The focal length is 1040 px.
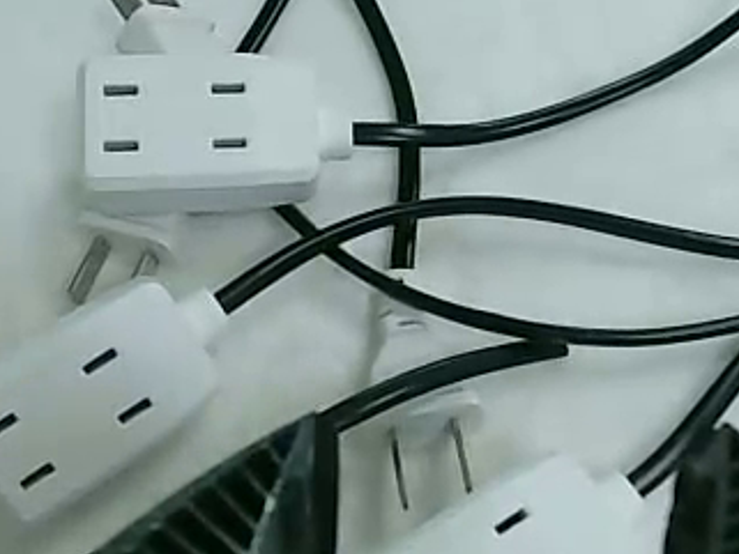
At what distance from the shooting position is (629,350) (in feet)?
0.716

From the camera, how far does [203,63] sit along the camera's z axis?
0.717ft

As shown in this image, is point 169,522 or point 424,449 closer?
point 169,522

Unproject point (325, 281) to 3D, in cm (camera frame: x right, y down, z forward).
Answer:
(-1.0, 0.1, 23.2)

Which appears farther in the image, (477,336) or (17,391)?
(477,336)

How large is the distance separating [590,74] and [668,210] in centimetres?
4.0

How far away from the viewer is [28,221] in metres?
0.247

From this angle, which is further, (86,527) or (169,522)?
(86,527)

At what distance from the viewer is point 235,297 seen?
0.718 feet

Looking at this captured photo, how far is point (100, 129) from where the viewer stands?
0.702 ft

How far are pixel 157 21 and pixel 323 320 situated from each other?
78 millimetres

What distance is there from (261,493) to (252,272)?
107 mm

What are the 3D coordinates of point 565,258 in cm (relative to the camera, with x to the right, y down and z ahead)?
(4.3, -0.4, 22.9)

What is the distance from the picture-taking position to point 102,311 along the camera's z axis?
20.3cm

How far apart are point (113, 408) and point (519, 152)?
0.108 m

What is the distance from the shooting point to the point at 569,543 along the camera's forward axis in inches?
7.22

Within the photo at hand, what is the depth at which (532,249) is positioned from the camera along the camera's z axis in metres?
0.231
